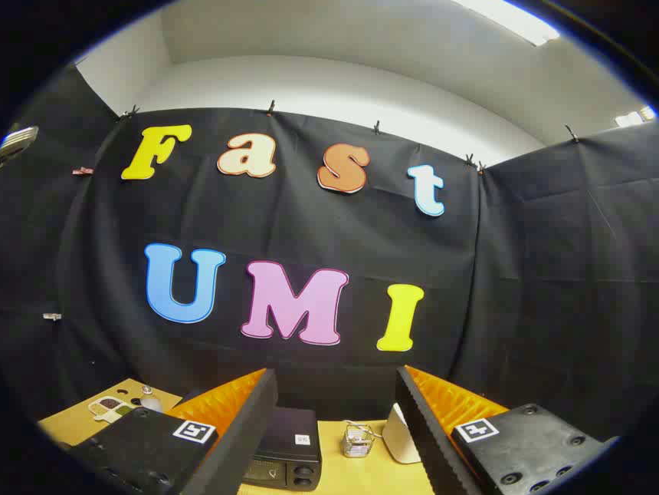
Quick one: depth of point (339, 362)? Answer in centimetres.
80.5cm, roughly.
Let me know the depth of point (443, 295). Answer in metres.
0.941m, roughly.
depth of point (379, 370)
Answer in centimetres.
Approximately 82.4cm.
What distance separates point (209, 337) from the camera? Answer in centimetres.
I'd estimate 74.7cm.
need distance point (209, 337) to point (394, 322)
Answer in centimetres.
Around 67.5cm, point to point.
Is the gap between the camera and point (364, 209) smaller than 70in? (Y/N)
Y.
